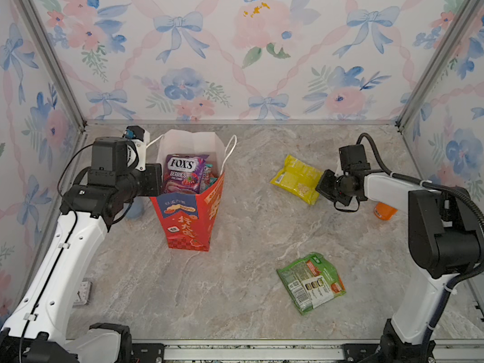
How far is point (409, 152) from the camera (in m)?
1.21
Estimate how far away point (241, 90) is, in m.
1.17
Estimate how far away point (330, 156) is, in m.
1.14
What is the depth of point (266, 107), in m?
1.23
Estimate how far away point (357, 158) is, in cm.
83.1
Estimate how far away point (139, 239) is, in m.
0.94
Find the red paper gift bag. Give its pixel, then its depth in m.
(187, 220), 0.810 m
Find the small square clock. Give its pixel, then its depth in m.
(82, 297), 0.818 m
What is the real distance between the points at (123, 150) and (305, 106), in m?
0.81
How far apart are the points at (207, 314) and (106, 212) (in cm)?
44.5
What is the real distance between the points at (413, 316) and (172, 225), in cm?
53.5
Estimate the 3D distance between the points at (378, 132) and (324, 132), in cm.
19.4
